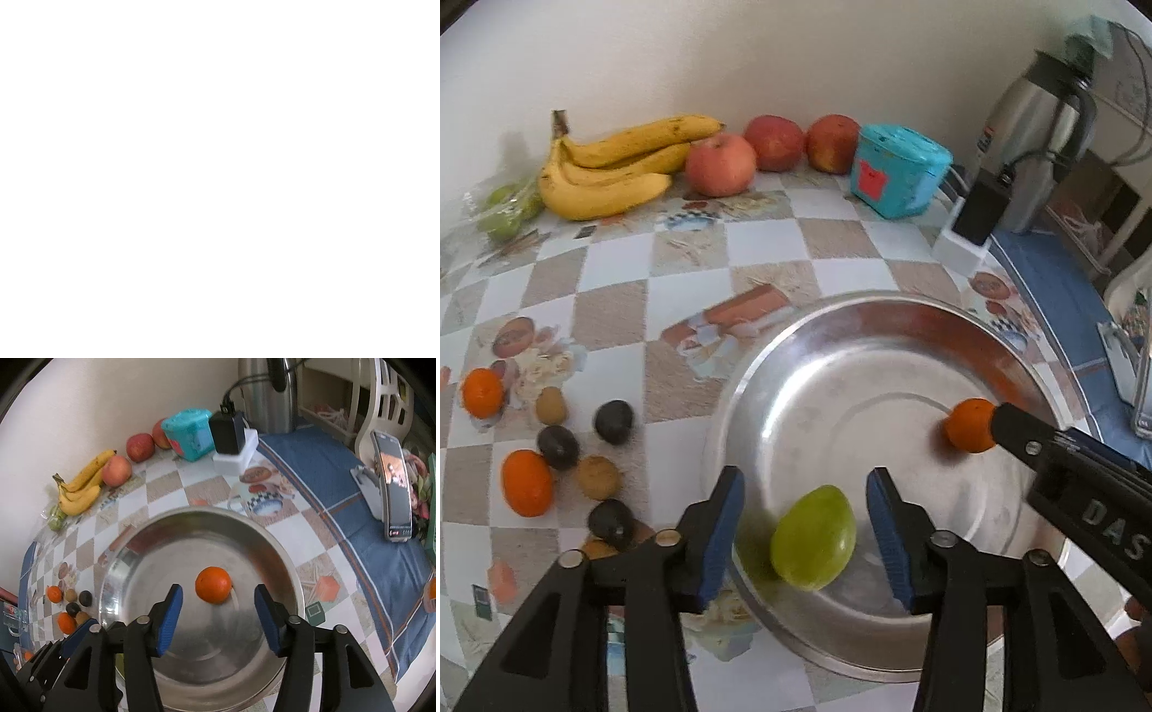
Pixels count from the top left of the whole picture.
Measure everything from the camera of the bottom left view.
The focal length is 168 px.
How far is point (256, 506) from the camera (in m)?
0.21
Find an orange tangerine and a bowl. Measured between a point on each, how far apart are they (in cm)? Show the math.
Orange tangerine: at (213, 589), depth ~ 15.0 cm
Bowl: at (286, 567), depth ~ 14.1 cm
Offset across the image ~ 6.9 cm
Depth offset = 15.0 - 14.1 = 0.9 cm
Total distance = sqrt(offset across the image**2 + depth offset**2) = sqrt(6.9**2 + 0.9**2) = 7.0 cm
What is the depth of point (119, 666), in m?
0.13
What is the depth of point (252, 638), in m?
0.15
